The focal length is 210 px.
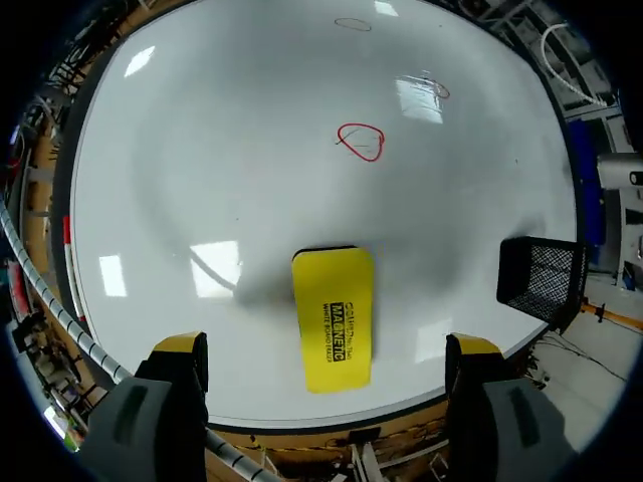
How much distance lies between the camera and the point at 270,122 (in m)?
0.14

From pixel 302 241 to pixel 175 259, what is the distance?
10.6 centimetres

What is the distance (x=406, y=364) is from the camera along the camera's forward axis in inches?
6.64

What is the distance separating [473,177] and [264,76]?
21.0 cm

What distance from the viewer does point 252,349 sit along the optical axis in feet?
0.50

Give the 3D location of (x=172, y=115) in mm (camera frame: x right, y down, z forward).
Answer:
(-138, -116, 124)

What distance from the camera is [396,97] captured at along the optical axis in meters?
0.14

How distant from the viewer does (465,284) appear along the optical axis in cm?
16.8

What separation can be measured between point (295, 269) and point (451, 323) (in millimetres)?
159

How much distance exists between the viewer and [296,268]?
0.13 metres

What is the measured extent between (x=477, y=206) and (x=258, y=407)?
11.41 inches

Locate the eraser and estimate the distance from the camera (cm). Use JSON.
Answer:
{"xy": [334, 316], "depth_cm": 13.0}

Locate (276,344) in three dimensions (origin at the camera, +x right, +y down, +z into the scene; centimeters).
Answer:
(-4.0, 7.9, 15.3)

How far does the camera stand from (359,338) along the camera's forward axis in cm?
13.2

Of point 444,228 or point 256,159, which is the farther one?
point 444,228

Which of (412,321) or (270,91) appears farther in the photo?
(412,321)

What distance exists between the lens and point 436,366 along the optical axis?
0.571 feet
